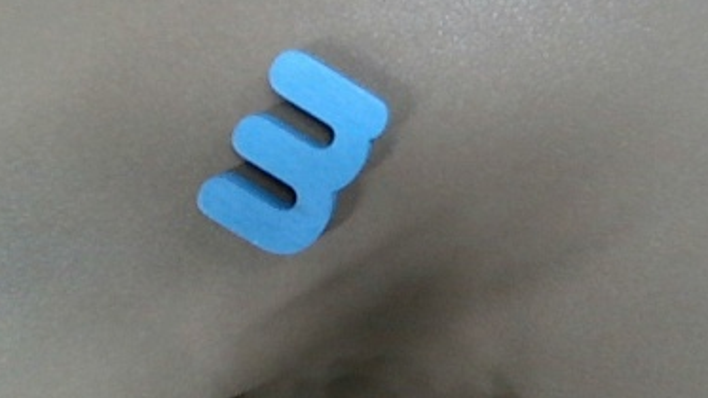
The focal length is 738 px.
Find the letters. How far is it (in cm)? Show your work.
Pixel: (293, 152)
Opposite edges: (244, 240), (342, 75)
Size in the image = √((342 − 244)² + (240 − 75)²) = 192 px
Actual size ≈ 3.6 cm
Distance = focal length × actual size ÷ size in the image = 738 × 3.6 ÷ 192 = 13.8 cm
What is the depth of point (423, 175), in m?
0.146
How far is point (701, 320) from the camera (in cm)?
15.0
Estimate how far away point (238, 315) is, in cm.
15.0
